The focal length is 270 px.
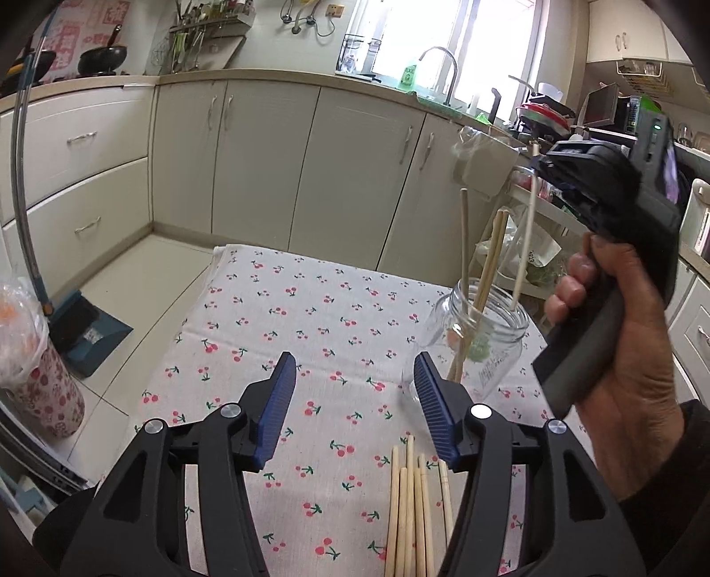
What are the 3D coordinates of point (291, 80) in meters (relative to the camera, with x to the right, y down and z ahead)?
(-0.216, -0.728, 0.732)

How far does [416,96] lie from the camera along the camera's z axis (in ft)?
2.40

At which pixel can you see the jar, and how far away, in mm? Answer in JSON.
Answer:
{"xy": [484, 342], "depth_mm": 171}

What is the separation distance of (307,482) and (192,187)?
3.923ft

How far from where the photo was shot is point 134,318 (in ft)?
2.29

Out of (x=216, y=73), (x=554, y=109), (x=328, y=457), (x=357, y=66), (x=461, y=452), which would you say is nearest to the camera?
(x=461, y=452)

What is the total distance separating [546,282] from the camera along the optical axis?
78.8 cm

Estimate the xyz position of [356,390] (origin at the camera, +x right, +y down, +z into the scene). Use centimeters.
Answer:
(0.2, 9.2, 23.7)

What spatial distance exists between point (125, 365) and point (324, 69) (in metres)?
1.57

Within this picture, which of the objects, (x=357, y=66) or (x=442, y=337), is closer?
(x=442, y=337)

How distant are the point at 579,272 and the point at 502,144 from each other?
777 mm

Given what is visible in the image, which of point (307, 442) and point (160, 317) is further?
point (160, 317)

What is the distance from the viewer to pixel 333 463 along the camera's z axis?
0.566 feet

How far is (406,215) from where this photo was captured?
3.227 ft

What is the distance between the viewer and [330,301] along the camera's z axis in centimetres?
33.5

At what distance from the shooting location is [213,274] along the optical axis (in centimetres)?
33.4

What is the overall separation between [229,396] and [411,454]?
155 mm

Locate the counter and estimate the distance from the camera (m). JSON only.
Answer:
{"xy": [311, 319], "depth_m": 0.299}

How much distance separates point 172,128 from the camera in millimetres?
817
